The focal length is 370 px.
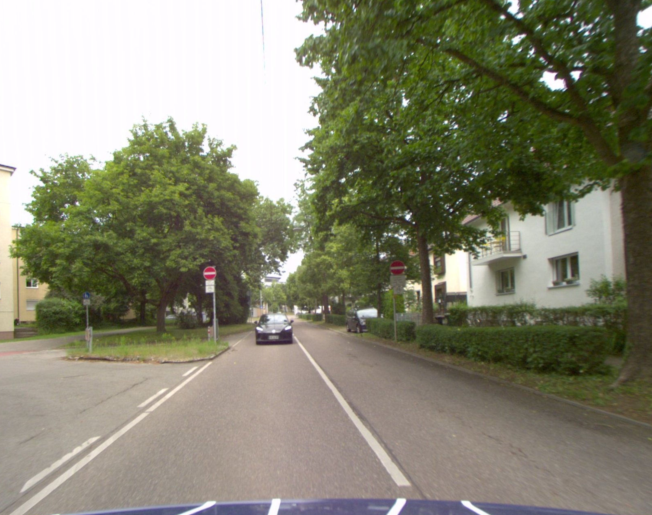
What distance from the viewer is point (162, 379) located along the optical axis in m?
8.90

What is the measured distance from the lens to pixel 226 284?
110 ft

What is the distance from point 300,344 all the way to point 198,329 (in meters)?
14.6

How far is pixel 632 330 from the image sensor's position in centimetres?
596

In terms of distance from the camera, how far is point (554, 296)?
17.4 metres

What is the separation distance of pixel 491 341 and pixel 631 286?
3.14 meters

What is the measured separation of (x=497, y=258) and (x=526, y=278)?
1669 millimetres

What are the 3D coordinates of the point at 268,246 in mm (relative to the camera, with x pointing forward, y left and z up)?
(37393, 6062, 1014)

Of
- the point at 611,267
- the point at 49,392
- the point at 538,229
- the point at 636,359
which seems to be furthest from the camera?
the point at 538,229

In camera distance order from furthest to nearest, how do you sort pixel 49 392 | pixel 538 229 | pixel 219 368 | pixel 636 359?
pixel 538 229
pixel 219 368
pixel 49 392
pixel 636 359

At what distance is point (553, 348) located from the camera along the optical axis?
7.09 meters

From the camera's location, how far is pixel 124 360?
11.5 meters

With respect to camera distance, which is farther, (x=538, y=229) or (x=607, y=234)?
(x=538, y=229)

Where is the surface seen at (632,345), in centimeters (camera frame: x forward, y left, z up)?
(591, -438, -133)

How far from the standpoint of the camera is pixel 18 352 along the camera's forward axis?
15773 millimetres

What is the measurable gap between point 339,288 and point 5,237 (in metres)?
27.7

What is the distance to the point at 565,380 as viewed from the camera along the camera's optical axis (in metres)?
6.91

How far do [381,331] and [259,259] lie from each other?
22.1 meters

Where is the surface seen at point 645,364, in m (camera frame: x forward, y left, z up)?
(5.74, -4.46, -1.57)

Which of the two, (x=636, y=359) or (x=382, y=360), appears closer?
(x=636, y=359)

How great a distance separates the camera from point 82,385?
319 inches

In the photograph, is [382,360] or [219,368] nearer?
[219,368]

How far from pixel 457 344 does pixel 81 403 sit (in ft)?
29.8
